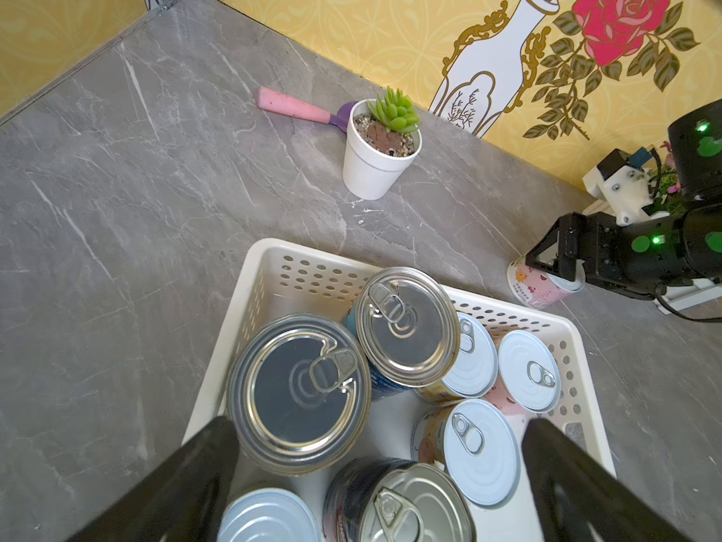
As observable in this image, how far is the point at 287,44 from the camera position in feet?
1.672

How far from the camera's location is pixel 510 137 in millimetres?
587

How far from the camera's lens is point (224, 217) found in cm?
34.2

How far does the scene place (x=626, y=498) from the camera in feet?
0.204

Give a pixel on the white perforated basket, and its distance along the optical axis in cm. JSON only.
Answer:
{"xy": [315, 277], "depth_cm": 28.6}

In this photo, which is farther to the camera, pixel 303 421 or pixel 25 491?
pixel 25 491

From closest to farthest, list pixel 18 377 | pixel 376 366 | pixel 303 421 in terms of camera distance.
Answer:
pixel 303 421 → pixel 376 366 → pixel 18 377

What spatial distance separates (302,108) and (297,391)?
1.214 ft

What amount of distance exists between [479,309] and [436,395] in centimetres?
9.0

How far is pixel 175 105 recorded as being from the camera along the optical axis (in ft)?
1.260

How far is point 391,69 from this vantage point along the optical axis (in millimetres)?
539

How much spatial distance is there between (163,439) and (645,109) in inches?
31.03

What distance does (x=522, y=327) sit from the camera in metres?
0.332

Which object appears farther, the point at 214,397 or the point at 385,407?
the point at 385,407

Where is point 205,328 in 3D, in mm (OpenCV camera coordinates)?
(-144, 50, 289)

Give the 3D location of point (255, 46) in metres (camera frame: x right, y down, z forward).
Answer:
(-0.167, -0.333, 0.479)

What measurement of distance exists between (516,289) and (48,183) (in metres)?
0.541

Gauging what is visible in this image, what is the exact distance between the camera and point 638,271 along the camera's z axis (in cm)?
27.5
